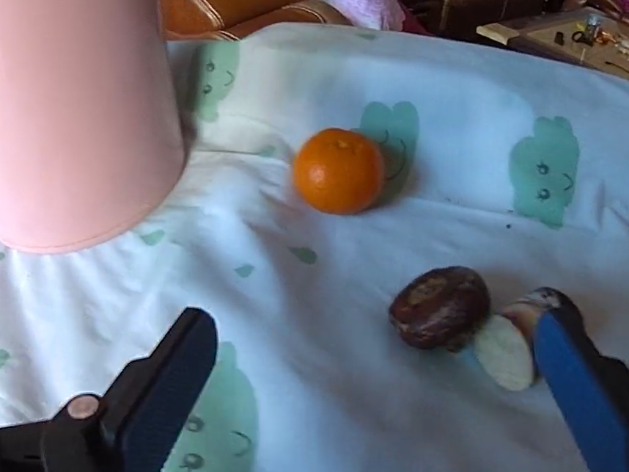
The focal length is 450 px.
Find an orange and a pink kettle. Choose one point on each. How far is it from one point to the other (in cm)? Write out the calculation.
Orange: at (336, 165), depth ≈ 21.7 cm
Pink kettle: at (35, 95), depth ≈ 14.4 cm
Difference across the image ≈ 12.5 cm
Depth difference = 21.7 - 14.4 = 7.3 cm
Distance = sqrt(difference across the image^2 + depth difference^2) = sqrt(12.5^2 + 7.3^2) = 14.5 cm
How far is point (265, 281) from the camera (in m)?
0.183
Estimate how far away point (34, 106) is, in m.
0.146
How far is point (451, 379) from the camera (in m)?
0.162
